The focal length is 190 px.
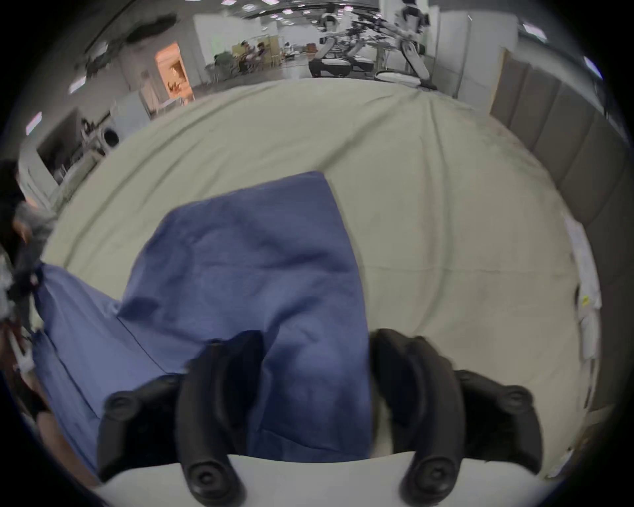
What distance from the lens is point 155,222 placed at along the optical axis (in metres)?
0.16

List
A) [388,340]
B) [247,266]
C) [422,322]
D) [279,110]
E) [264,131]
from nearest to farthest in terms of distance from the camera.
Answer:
[388,340] → [422,322] → [247,266] → [264,131] → [279,110]

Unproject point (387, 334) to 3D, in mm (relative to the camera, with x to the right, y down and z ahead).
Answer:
(37, 42, 87)

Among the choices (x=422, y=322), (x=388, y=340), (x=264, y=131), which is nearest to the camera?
(x=388, y=340)

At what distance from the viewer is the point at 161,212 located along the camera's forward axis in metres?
0.17

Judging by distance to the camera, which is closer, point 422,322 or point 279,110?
point 422,322

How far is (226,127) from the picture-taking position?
27.3 cm

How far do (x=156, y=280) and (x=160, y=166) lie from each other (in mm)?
249

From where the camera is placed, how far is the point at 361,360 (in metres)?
0.09

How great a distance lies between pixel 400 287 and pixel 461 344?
6.4 cm

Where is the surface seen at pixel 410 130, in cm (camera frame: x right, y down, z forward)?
(14.8, -19.5, 23.2)

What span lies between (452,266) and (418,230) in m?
0.04

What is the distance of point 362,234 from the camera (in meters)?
0.14

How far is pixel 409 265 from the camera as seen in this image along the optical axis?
12.5cm

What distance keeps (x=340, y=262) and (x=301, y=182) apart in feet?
0.27

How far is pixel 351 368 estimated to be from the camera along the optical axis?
0.284 ft

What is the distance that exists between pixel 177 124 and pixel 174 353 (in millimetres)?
624

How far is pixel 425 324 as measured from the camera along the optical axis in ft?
0.34

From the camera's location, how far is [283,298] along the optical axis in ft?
0.35

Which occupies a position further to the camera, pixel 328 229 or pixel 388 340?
pixel 328 229

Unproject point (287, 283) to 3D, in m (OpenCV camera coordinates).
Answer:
(-0.018, 0.018, 0.112)

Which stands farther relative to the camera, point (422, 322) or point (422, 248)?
point (422, 248)

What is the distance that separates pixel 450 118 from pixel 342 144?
35.1 cm
